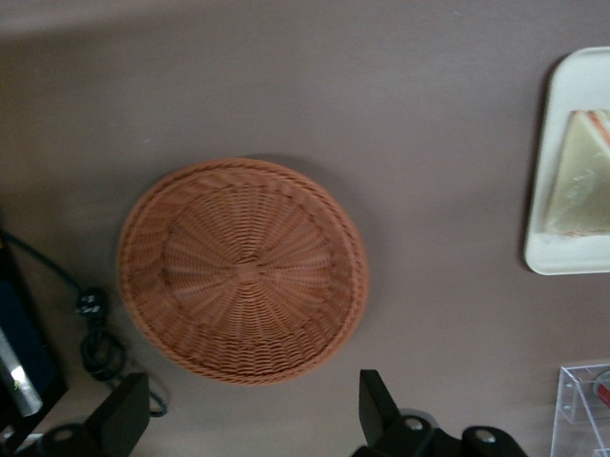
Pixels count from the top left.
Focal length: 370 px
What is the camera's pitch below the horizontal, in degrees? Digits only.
72
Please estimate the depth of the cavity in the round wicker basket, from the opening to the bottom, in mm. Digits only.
43
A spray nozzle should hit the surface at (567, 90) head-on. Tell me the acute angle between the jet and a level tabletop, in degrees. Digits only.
87
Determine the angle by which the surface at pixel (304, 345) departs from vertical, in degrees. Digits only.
39
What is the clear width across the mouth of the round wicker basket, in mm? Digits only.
273
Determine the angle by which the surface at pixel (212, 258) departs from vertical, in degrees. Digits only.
89
